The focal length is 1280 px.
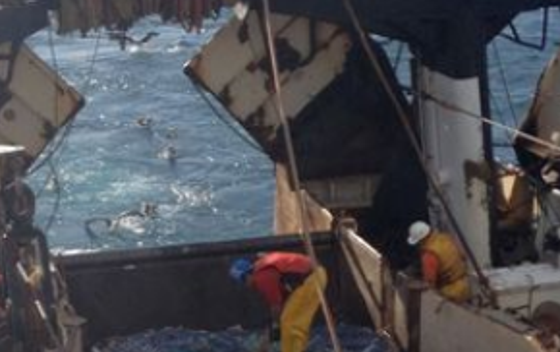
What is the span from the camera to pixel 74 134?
27667 millimetres

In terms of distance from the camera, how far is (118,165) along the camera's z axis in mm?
25598

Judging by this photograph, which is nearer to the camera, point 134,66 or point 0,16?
point 0,16

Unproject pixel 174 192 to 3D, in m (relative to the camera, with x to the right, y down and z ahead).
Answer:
(-1.96, 0.31, 23.83)

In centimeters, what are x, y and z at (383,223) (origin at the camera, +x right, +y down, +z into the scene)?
(110, 50, 1359)

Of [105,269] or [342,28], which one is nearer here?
[105,269]

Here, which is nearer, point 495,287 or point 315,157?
point 495,287

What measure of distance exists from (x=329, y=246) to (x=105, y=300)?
73.5 inches

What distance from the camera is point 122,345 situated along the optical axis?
29.7ft

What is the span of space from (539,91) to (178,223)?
10.2 metres

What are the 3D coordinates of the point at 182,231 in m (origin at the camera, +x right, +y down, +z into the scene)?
(-1.68, 0.95, 21.94)

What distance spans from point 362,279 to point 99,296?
212 cm

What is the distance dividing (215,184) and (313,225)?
1305 cm

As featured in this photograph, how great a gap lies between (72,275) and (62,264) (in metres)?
0.16

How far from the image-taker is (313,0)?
465 inches

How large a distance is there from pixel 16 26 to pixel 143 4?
129 centimetres

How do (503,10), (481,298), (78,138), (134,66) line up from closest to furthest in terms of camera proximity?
(481,298), (503,10), (78,138), (134,66)

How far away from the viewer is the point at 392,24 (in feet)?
40.5

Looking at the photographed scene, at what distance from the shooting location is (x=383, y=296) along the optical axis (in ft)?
31.6

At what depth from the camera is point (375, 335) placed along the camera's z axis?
921 cm

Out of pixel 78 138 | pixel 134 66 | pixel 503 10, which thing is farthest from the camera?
pixel 134 66

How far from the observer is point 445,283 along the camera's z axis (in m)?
9.39

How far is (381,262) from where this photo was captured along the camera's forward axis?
9.57 metres
